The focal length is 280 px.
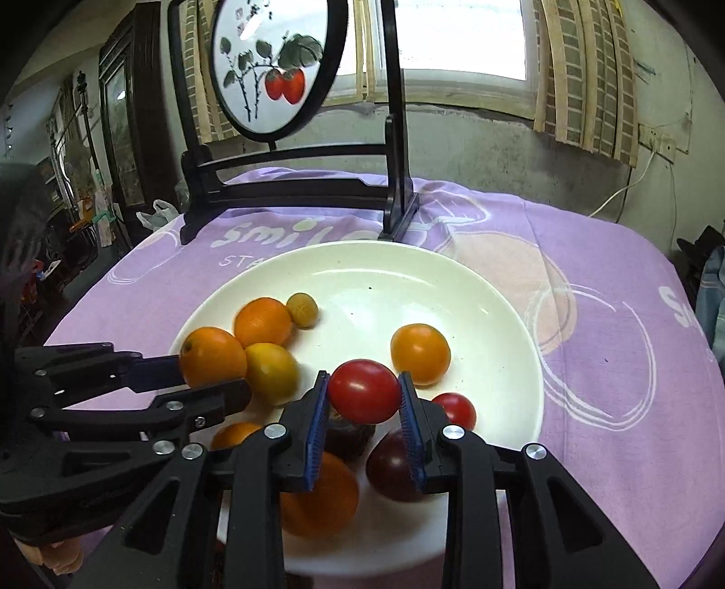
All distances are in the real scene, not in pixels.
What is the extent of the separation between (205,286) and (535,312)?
33.0 cm

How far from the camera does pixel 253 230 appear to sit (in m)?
0.36

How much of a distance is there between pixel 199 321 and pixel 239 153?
1123 mm

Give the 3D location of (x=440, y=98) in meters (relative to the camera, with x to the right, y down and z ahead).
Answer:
(0.237, -0.649, 0.658)

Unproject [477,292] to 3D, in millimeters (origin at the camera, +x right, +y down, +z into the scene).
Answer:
(88, -13, 204)

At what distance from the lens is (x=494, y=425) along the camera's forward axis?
0.459ft

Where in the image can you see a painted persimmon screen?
(277, 67)

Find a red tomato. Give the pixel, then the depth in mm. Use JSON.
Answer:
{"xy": [364, 390], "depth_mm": 104}

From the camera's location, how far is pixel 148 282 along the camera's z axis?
301 mm

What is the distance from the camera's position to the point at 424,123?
0.73 meters

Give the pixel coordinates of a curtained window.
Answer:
(452,41)

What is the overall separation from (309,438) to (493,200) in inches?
15.57

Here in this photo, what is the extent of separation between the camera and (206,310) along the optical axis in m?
0.21

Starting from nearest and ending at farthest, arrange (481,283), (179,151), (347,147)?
(481,283) < (347,147) < (179,151)

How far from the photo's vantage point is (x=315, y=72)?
0.20 metres

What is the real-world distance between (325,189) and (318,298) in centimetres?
17.2

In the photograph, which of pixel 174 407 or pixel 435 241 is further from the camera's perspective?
pixel 435 241

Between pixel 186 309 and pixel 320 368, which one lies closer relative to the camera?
pixel 320 368

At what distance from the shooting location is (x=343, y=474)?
4.15 inches

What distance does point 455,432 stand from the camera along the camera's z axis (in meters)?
0.08
